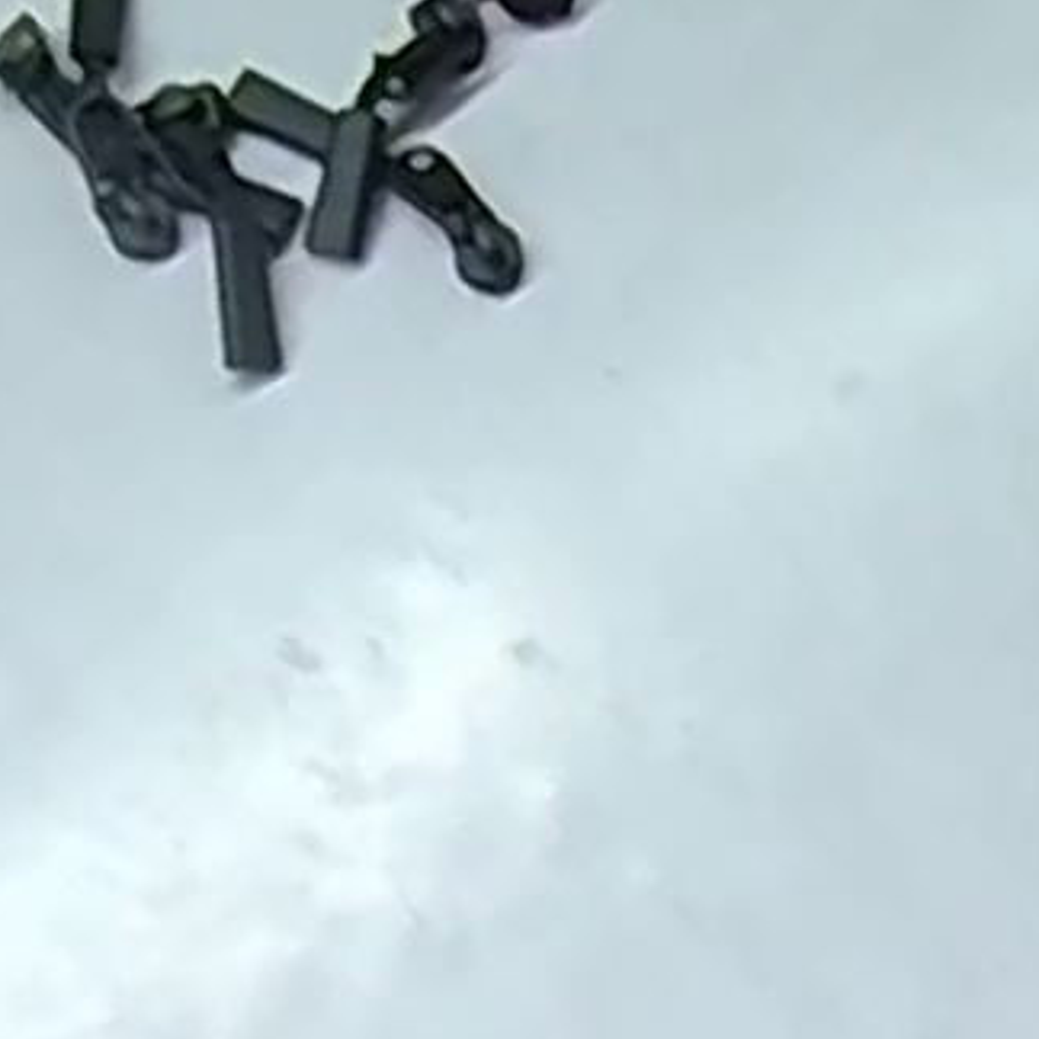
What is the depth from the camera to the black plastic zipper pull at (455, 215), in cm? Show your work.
Edges: (402, 149), (515, 290)
Real size across the line of sight ≈ 2.9 cm
Size in the image = √((515 - 402)² + (290 - 149)²) = 181 px
Focal length ≈ 2220 px
Distance = focal length × real size / size in the image = 2220 × 2.9 / 181 = 35.6 cm
